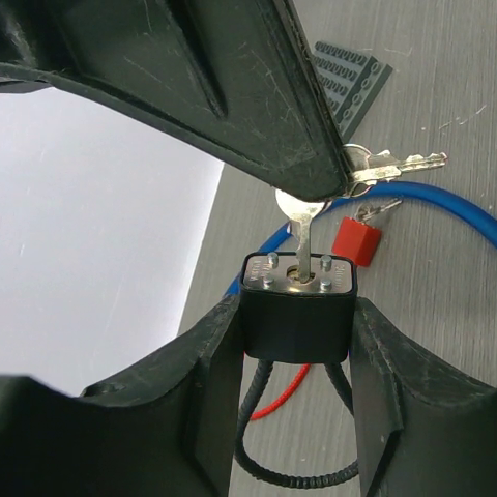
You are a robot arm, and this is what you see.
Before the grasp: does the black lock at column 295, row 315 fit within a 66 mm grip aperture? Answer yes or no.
yes
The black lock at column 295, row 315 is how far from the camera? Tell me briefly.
Around 126 mm.
